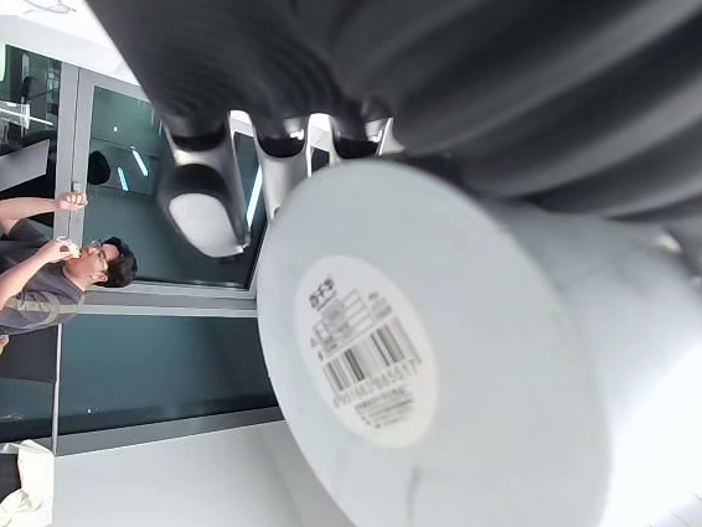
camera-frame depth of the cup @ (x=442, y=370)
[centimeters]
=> Looks like 7.8 centimeters.
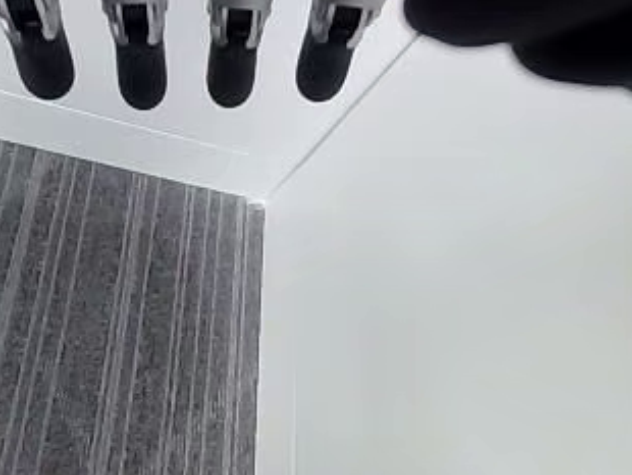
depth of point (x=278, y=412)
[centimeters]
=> Looks like 63.5 centimeters.
